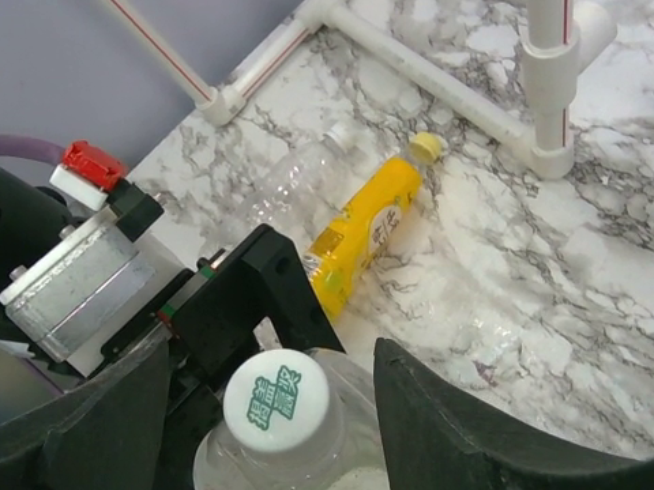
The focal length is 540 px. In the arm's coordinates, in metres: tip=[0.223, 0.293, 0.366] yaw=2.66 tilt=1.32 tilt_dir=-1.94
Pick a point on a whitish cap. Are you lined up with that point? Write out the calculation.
Whitish cap: at (277, 402)
Spot straight below the gripper: (269, 351)
Gap right in the image ≈ 0.004 m
Gap up in the image ≈ -0.015 m
Image right, in the arm's axes = (cos(yaw), sin(yaw)) = (cos(2.66), sin(2.66)) = (-0.886, 0.463)
Image up, in the arm's axes = (-sin(yaw), cos(yaw)) = (-0.463, -0.886)
Move = gap right × image right + gap up × image up = 0.004 × (-0.886, 0.463) + (-0.015) × (-0.463, -0.886) = (0.003, 0.015) m
Target = tip + move = (0.223, 0.293) + (0.003, 0.015) = (0.226, 0.308) m
Length of the move = √(0.003² + 0.015²) = 0.015 m
Lined up (within 0.02 m)? 0.015 < 0.02, so yes
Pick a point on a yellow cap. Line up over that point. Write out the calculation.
Yellow cap: at (428, 147)
Spot straight below the gripper: (269, 351)
Gap right in the image ≈ 0.009 m
Gap up in the image ≈ 0.289 m
Image right, in the arm's axes = (cos(yaw), sin(yaw)) = (cos(2.66), sin(2.66)) = (-0.886, 0.463)
Image up, in the arm's axes = (-sin(yaw), cos(yaw)) = (-0.463, -0.886)
Move = gap right × image right + gap up × image up = 0.009 × (-0.886, 0.463) + 0.289 × (-0.463, -0.886) = (-0.142, -0.252) m
Target = tip + move = (0.223, 0.293) + (-0.142, -0.252) = (0.081, 0.041) m
Length of the move = √((-0.142)² + (-0.252)²) = 0.289 m
Lined up before the move (within 0.02 m)? 0.289 ≥ 0.02, so no
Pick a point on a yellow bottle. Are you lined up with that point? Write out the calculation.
Yellow bottle: at (368, 230)
Spot straight below the gripper: (269, 351)
Gap right in the image ≈ -0.050 m (as if seen from straight overhead; perspective puts the point's pixel right of the landing spot)
Gap up in the image ≈ 0.196 m
Image right, in the arm's axes = (cos(yaw), sin(yaw)) = (cos(2.66), sin(2.66)) = (-0.886, 0.463)
Image up, in the arm's axes = (-sin(yaw), cos(yaw)) = (-0.463, -0.886)
Move = gap right × image right + gap up × image up = -0.050 × (-0.886, 0.463) + 0.196 × (-0.463, -0.886) = (-0.046, -0.197) m
Target = tip + move = (0.223, 0.293) + (-0.046, -0.197) = (0.177, 0.096) m
Length of the move = √((-0.046)² + (-0.197)²) = 0.202 m
Lined up (within 0.02 m)? 0.202 ≥ 0.02, so no
